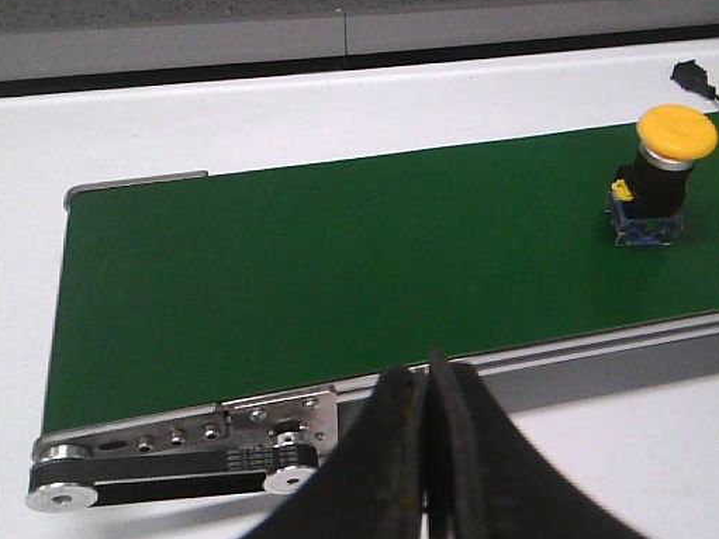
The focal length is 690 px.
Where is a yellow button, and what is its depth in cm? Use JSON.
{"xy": [677, 131], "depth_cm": 34.1}
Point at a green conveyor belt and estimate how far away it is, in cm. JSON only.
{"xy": [227, 286], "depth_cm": 35.6}
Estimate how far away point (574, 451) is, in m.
0.38
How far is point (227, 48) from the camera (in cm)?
55.8
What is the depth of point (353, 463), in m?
0.08
